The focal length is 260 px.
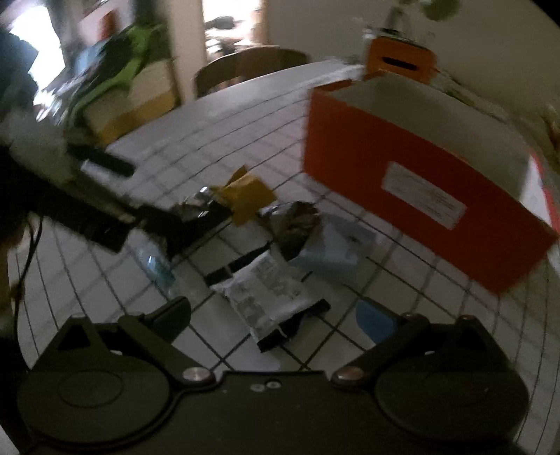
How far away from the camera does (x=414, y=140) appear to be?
17.9 cm

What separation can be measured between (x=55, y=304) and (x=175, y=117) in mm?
378

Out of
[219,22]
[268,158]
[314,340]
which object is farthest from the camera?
[219,22]

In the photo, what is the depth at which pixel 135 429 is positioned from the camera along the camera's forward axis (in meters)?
0.035

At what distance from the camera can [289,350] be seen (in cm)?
18.3

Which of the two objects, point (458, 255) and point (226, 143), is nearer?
point (458, 255)

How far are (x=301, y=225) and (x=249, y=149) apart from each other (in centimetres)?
17.1

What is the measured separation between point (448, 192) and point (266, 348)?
0.195 meters

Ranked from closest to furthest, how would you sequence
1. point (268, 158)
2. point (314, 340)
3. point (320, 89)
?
point (314, 340), point (320, 89), point (268, 158)

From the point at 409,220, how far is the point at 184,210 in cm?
21.9

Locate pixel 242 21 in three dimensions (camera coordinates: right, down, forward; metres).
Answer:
(-0.455, -3.027, 2.675)

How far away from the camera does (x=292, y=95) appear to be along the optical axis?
0.479 metres

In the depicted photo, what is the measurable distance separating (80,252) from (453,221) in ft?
1.268

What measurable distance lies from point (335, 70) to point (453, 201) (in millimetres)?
648

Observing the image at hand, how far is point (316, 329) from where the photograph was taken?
0.193 metres

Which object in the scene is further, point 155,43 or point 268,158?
point 155,43

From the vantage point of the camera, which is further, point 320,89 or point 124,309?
point 320,89

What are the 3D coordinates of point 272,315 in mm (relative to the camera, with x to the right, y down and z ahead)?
(-2, 56, 186)

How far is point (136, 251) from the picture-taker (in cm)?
23.7

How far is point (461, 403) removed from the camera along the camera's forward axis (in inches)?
1.53

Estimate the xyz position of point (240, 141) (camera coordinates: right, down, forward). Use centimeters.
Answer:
(-5.0, -14.0, 35.7)

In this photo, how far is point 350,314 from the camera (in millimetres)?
201

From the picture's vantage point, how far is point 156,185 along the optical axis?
300mm
